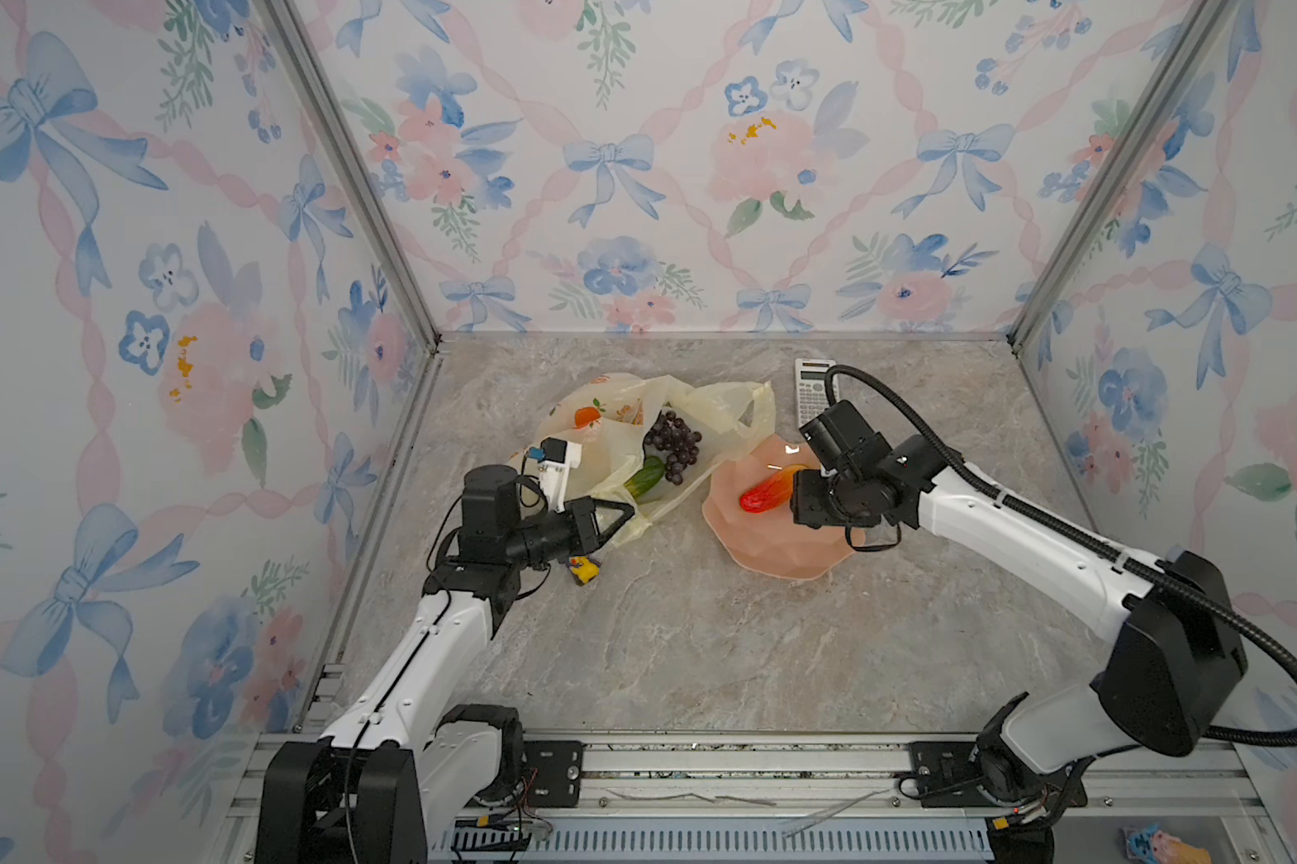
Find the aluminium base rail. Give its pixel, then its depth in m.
(653, 798), 0.742 m
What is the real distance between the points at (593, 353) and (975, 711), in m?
0.862
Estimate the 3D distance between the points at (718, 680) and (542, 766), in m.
0.243
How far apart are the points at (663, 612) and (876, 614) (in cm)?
30.6
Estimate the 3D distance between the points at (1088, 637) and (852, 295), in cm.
69.3
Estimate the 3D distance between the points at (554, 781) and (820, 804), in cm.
32.2
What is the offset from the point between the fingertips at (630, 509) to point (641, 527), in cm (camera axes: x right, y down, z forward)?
1.6, 2.0, -2.1
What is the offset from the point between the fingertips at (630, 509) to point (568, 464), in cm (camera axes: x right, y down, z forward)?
-7.2, -6.4, -4.8
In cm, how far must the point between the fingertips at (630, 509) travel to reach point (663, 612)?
18.4
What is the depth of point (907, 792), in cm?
74.6
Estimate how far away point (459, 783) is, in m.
0.566
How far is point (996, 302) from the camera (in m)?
1.235
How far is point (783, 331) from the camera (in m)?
1.294
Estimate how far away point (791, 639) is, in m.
0.868
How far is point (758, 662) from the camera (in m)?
0.848
